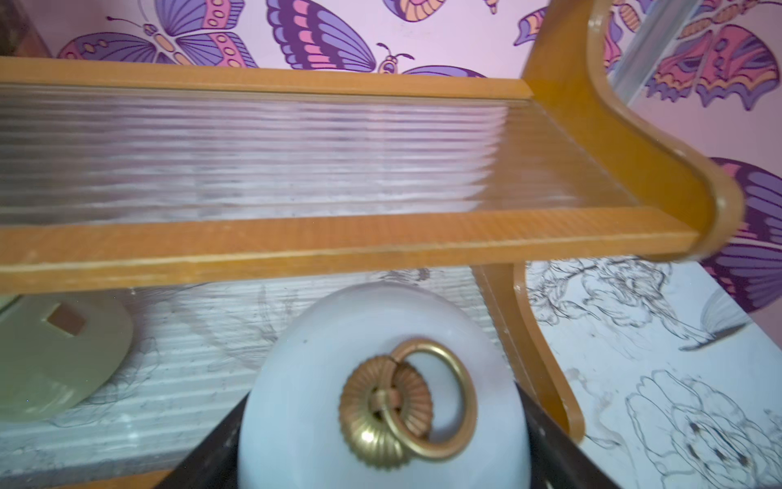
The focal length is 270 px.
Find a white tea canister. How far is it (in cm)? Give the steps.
Pixel: (304, 380)
Edge pixels: (253, 385), (516, 385)
Size in pixels = 516 - 253 = 263 px
Real size ≈ 7.6 cm
Depth = focal length · real size / size in pixels = 270 · 7.6 / 263 = 7.8 cm
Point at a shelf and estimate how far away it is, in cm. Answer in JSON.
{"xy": [339, 250], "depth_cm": 8.4}
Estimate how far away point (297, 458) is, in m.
0.064
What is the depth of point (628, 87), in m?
0.458
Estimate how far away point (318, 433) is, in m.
0.067
